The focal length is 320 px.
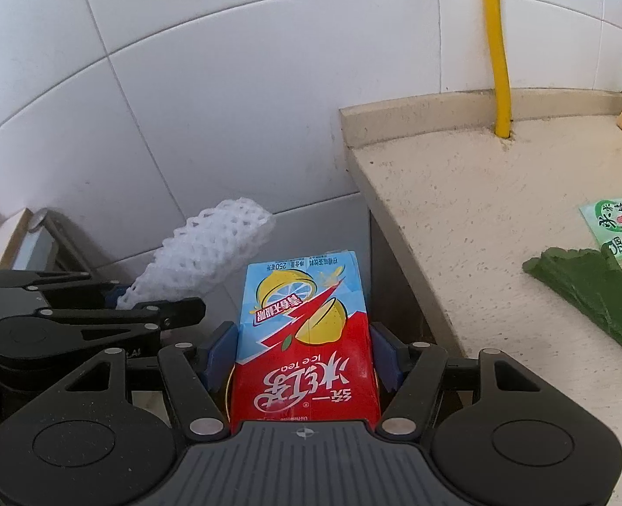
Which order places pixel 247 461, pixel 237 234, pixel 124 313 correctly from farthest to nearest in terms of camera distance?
pixel 237 234
pixel 124 313
pixel 247 461

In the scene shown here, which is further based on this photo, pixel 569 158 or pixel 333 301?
pixel 569 158

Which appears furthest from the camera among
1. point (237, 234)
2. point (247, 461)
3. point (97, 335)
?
point (237, 234)

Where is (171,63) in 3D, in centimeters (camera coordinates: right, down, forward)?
(-12.7, -17.5, 24.4)

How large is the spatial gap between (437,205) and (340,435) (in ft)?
0.790

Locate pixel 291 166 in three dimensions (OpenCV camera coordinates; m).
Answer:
(-0.022, -0.097, 0.358)

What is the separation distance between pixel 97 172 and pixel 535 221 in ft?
1.443

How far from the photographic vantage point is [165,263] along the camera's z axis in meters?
0.190

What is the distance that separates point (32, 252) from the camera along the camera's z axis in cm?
25.6

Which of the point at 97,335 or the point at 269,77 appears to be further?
the point at 269,77

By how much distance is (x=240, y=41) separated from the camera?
0.247 metres

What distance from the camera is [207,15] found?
221 mm

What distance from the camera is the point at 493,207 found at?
0.817 feet

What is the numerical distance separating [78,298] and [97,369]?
0.431ft

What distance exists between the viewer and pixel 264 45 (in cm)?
25.4

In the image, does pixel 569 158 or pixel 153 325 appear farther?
pixel 569 158

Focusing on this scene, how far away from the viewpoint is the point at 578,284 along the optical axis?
17.2 centimetres

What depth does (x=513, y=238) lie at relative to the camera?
0.224m

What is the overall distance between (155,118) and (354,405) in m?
0.306

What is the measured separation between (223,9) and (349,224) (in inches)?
12.05

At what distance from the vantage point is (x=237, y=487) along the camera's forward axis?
0.041 metres

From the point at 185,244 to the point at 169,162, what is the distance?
0.554 feet

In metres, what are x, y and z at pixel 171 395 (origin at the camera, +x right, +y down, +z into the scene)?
(-0.032, 0.033, 0.065)
